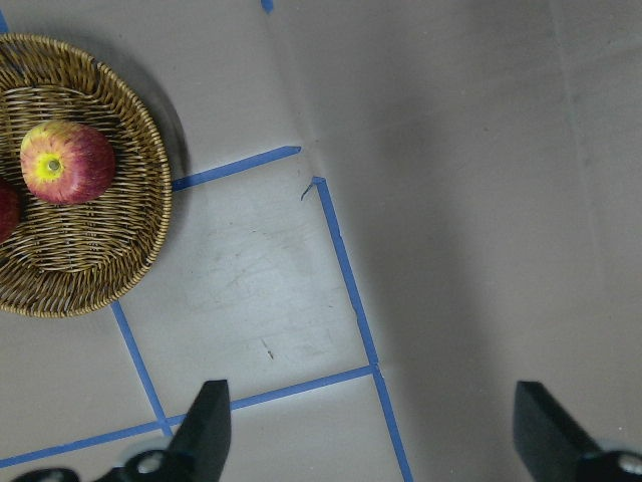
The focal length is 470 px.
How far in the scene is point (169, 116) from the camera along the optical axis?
1.437ft

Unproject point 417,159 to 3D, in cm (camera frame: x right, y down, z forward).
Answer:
(8.3, -7.6, 44.1)

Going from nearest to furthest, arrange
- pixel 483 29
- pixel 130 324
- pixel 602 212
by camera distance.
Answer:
pixel 483 29 → pixel 602 212 → pixel 130 324

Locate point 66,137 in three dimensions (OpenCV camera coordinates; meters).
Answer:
(-0.218, -0.086, 0.387)

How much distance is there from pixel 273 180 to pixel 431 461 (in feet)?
1.160

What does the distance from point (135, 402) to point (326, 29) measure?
43.1cm

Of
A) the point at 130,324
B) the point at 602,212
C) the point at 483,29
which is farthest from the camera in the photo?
the point at 130,324

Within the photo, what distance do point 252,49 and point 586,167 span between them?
0.327 meters

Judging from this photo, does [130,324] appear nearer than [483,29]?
No

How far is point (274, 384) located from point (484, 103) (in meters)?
0.351

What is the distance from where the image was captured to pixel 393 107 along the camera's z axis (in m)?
0.430

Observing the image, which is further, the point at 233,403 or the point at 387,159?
the point at 233,403

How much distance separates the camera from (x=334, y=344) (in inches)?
19.29

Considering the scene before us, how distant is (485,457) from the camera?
0.517m

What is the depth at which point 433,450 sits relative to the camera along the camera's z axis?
51.7cm

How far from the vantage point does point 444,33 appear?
16.25 inches

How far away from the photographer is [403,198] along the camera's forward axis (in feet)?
1.479

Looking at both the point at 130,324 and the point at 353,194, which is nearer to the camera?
the point at 353,194

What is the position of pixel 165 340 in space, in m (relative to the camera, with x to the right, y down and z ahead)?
(-0.174, 0.106, 0.495)

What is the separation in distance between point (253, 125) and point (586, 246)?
342 mm

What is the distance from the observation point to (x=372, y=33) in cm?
41.4

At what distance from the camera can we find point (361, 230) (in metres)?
0.460

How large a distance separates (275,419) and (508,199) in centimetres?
33.5
